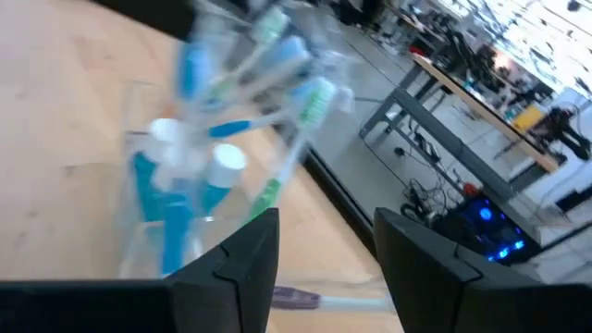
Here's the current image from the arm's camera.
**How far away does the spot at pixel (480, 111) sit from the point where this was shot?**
206.7 centimeters

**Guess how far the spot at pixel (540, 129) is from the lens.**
210.3 centimeters

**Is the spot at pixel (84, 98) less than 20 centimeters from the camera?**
No

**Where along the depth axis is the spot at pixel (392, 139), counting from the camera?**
308.9 centimeters

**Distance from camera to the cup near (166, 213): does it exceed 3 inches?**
Yes

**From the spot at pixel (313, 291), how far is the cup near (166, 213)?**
17.1 centimeters

